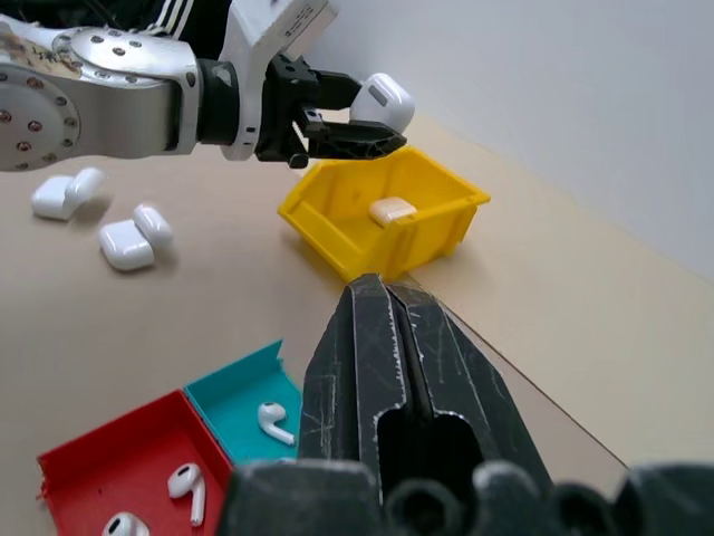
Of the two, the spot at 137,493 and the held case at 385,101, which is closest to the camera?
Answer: The spot at 137,493.
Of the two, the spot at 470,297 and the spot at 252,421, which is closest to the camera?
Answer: The spot at 252,421.
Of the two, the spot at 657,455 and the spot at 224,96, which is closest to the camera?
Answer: The spot at 224,96.
